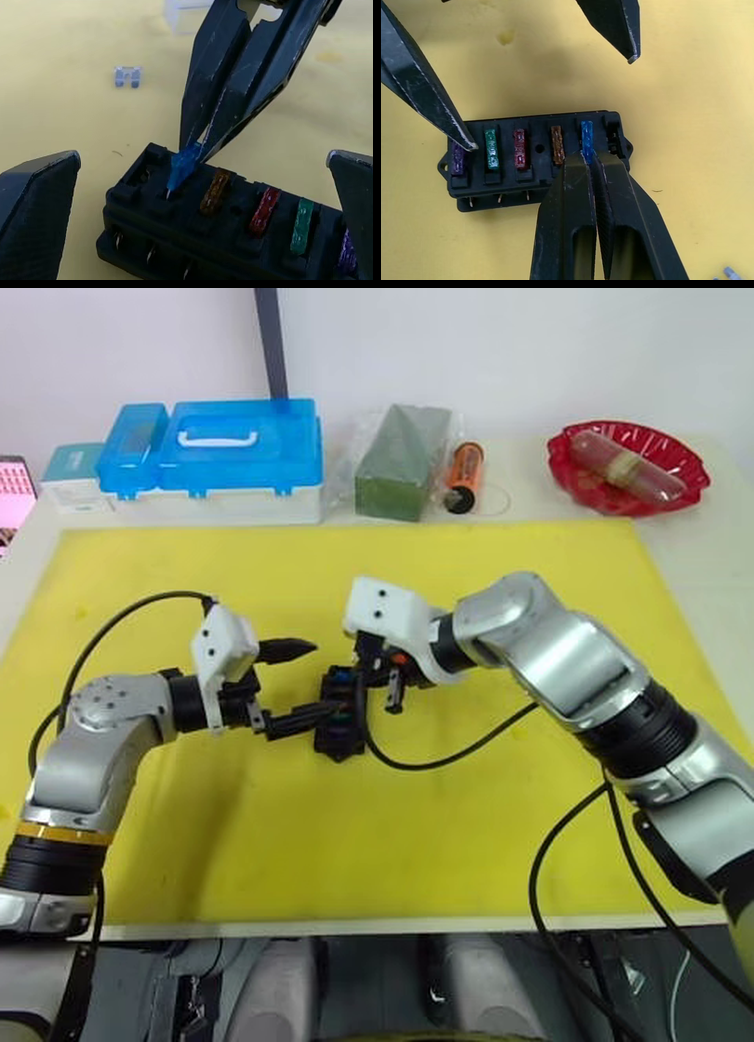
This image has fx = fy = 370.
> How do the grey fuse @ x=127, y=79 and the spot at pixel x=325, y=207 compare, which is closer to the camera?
the spot at pixel x=325, y=207
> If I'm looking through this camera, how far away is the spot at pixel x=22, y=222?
6.6 centimetres
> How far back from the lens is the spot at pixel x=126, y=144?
19.5 centimetres
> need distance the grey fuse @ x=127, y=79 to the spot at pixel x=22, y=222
18.0 centimetres
